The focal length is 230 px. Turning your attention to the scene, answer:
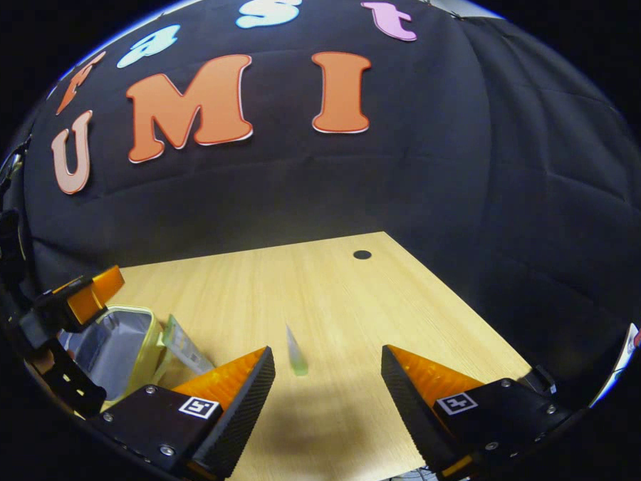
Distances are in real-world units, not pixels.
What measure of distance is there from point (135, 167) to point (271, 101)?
0.416 meters

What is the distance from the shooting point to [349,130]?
0.517 metres

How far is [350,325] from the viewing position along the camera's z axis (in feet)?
1.247

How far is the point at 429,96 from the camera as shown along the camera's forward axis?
47.3 cm

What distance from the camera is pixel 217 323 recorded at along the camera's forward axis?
395 millimetres

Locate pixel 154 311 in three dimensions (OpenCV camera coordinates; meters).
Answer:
(-0.402, 0.189, 0.418)

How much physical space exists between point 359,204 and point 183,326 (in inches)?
22.52

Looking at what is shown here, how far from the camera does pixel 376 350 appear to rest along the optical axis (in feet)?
1.056

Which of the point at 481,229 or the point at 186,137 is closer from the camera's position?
the point at 186,137

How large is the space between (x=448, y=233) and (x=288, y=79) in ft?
2.267

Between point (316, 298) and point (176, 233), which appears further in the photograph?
point (176, 233)

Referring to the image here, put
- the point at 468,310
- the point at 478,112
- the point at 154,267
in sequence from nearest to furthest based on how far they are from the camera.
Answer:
the point at 468,310, the point at 478,112, the point at 154,267

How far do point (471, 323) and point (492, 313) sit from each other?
362mm

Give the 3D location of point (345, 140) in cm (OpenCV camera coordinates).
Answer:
(6.4, -29.0, 53.1)

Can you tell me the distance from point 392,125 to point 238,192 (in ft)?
1.492

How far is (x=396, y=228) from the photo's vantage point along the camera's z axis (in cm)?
71.0

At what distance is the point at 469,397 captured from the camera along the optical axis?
5.7 cm

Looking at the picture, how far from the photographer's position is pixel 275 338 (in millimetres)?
361

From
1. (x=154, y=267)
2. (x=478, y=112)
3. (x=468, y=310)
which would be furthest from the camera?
(x=154, y=267)

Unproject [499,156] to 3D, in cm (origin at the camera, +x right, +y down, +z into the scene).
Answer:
(46.6, -25.7, 42.0)

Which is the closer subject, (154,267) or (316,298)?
(316,298)

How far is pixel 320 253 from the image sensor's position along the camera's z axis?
24.46 inches

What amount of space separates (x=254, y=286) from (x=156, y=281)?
32.8 centimetres
